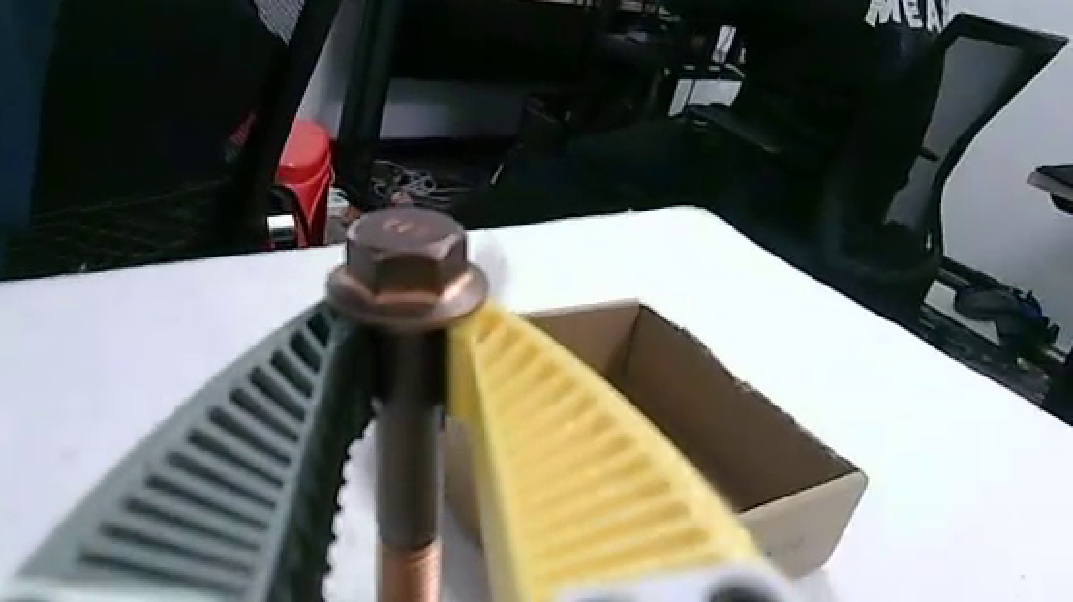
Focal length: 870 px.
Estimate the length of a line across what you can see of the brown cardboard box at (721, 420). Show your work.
True span: about 14.9 cm
Edges: (607, 307), (840, 539)
Apparent span = sqrt((840 - 607)^2 + (539 - 307)^2) = 329 px
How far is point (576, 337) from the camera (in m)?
0.451
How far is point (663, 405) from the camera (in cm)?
45.8
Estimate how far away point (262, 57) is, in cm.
66.3
